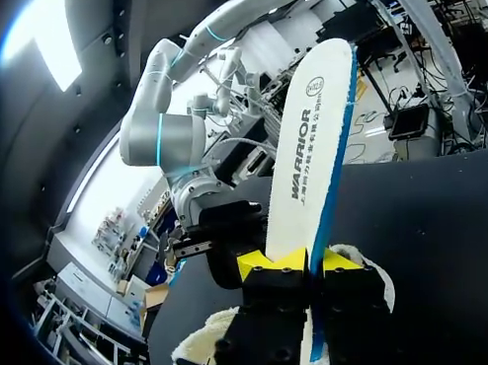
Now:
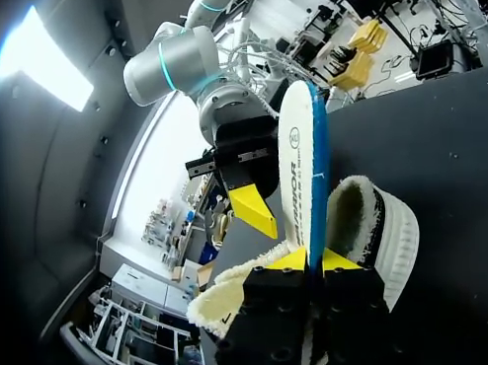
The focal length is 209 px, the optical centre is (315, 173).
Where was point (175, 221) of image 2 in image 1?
[127, 233]
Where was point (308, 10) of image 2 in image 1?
[296, 50]
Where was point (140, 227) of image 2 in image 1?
[93, 229]
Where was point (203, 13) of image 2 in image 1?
[207, 39]
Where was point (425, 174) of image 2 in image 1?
[395, 245]
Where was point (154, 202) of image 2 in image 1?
[110, 208]
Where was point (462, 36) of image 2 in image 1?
[440, 102]
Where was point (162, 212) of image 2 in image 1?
[116, 221]
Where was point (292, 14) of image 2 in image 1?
[281, 51]
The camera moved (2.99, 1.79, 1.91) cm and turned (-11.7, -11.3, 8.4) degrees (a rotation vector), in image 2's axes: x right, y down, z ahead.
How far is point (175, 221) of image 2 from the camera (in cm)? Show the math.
Same point in image 1: (127, 233)
Lens distortion: too large to triangulate
Depth by eye ~ 382.4 cm
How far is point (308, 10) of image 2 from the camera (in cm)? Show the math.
Same point in image 1: (296, 50)
Lens distortion: too large to triangulate
Depth by eye ~ 482.4 cm
